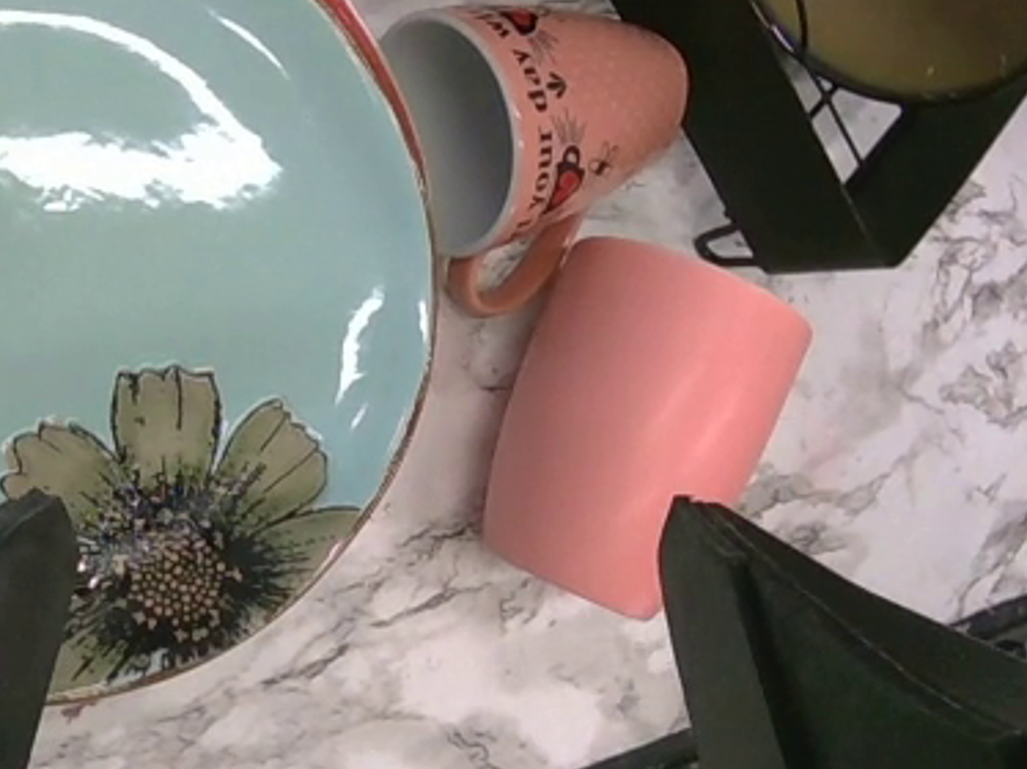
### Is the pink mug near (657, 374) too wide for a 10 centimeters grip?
no

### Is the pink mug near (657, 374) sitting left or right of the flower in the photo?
right

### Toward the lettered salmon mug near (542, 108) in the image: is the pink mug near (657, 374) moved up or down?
up

